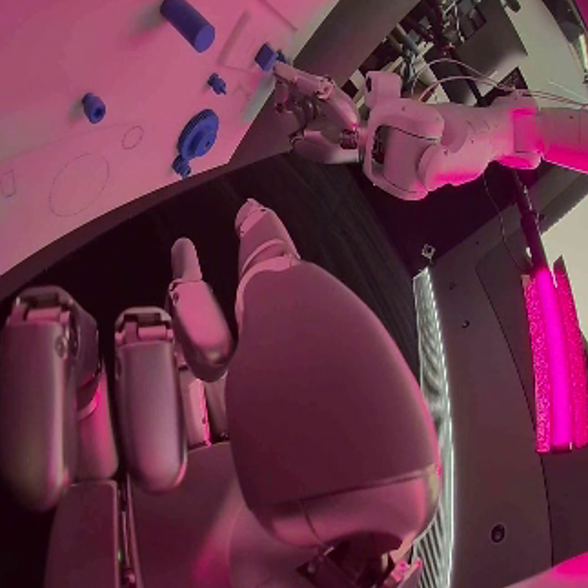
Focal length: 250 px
Give the depth of the spot at x=223, y=50 relative to the camera. I need it in mm. A rough figure will do.
189
Check whether the distance from the camera to the spot at x=193, y=68 exceeds 85 millimeters. Answer yes or no.
Yes
Does the gap between the lens and the spot at x=88, y=233 exceed 460 millimeters? Answer yes or no.
No
depth check: the spot at x=79, y=241 vs the spot at x=135, y=204, which is farther
spot at x=135, y=204
What is the distance between the camera and the spot at x=57, y=224, in mm? A rough figure will do.
157
Let me check the distance from the spot at x=226, y=101 to the spot at x=223, y=50. I need it in mm. A rough figure will do.
86
How far away does the spot at x=226, y=101 sit from the point where this was shot, in mm? A rough figure will do.
273
Can you measure the spot at x=79, y=241 to the spot at x=193, y=68, in mm? A rough figure will do.
206
